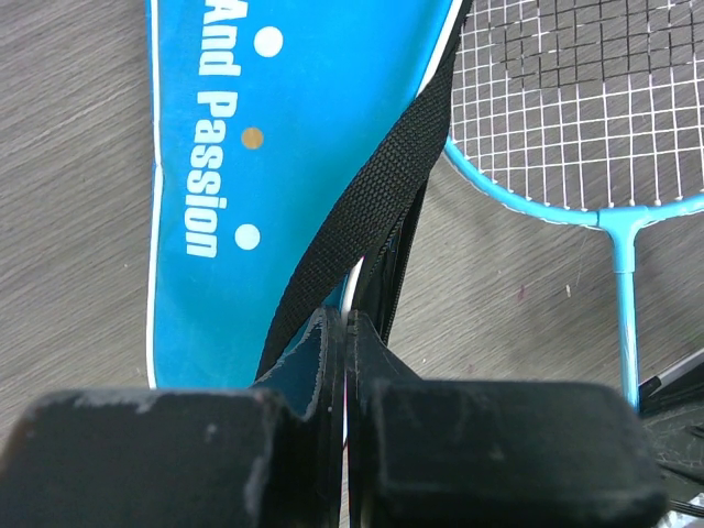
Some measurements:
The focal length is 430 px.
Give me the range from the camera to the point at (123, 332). Depth: 24.9cm.
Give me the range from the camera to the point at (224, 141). Depth: 20.1cm.
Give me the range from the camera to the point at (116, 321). Depth: 24.7cm.
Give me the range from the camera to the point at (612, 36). Depth: 27.4cm.
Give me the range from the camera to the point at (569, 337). Depth: 30.0cm.
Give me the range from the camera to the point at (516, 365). Depth: 29.6cm.
